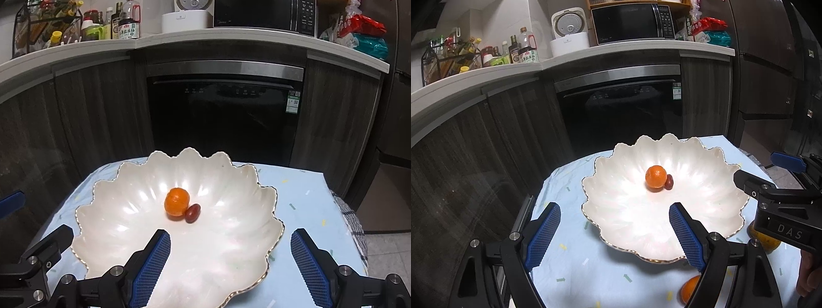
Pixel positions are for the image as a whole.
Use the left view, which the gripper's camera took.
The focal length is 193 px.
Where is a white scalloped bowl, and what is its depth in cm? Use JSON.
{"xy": [109, 224], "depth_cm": 25.1}
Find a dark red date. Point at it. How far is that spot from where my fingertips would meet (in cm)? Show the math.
Where the fingertips would meet: pixel (232, 232), depth ~ 12.9 cm
Dark red date: pixel (192, 213), depth ~ 28.6 cm
Forward = object depth - fingertip depth = 28.6 - 12.9 = 15.7 cm
Right of the fingertips ~ -5.8 cm
Down from the fingertips ~ 1.5 cm
Total distance = sqrt(forward**2 + right**2 + down**2) = sqrt(15.7**2 + (-5.8)**2 + 1.5**2) = 16.8 cm
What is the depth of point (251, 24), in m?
0.61
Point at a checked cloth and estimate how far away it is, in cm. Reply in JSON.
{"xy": [352, 230], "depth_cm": 27.7}
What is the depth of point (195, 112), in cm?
70.1
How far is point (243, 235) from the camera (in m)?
0.26
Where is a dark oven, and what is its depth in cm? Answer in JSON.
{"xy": [224, 115], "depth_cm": 69.6}
